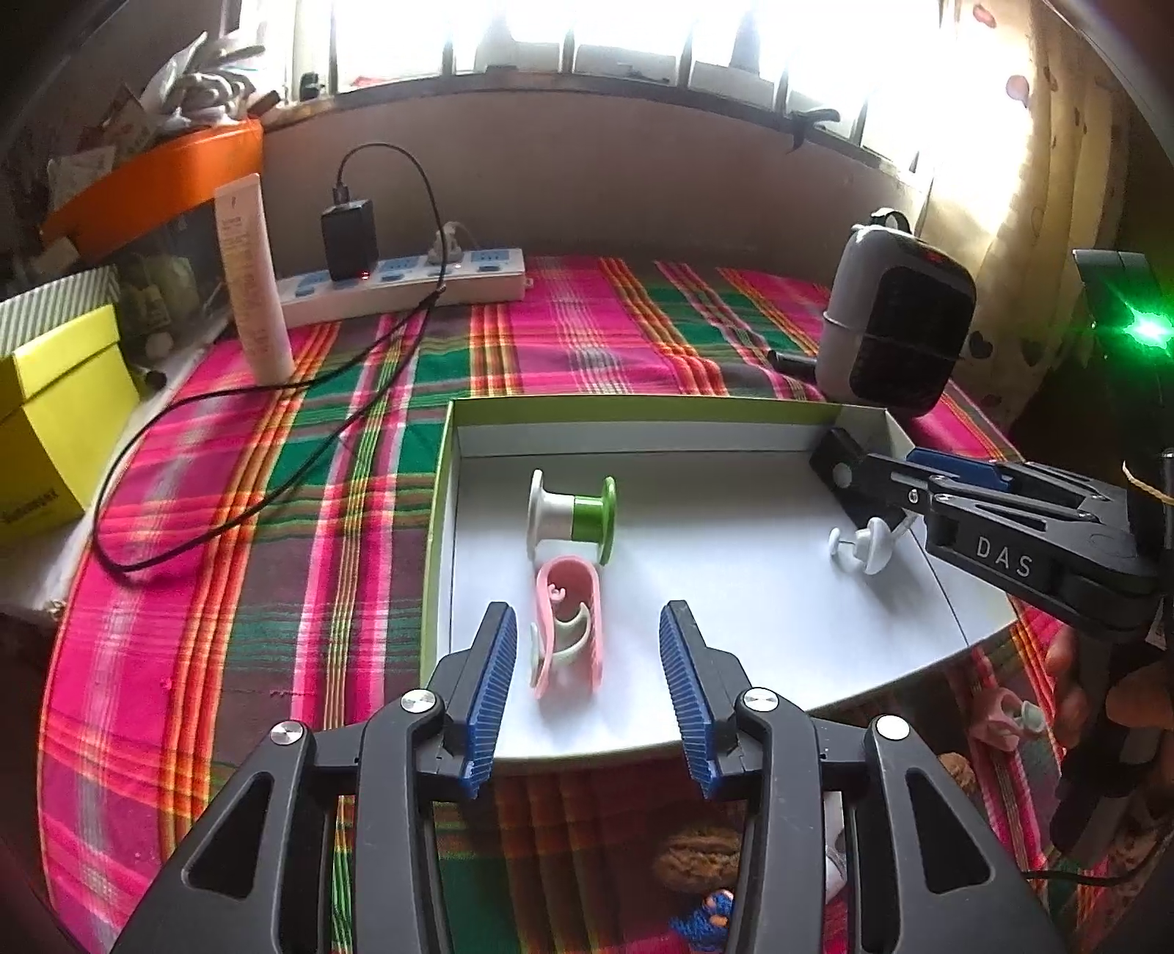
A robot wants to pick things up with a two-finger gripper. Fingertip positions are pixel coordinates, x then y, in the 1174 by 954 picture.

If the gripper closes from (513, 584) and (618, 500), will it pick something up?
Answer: No

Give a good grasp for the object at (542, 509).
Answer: [[495, 531], [645, 546]]

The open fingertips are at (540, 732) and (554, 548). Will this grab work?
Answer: No

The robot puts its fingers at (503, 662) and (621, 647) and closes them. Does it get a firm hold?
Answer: Yes

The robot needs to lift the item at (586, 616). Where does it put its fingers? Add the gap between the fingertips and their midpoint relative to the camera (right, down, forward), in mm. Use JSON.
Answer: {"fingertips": [[500, 634], [627, 633]], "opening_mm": 45, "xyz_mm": [-8, 48, 153]}

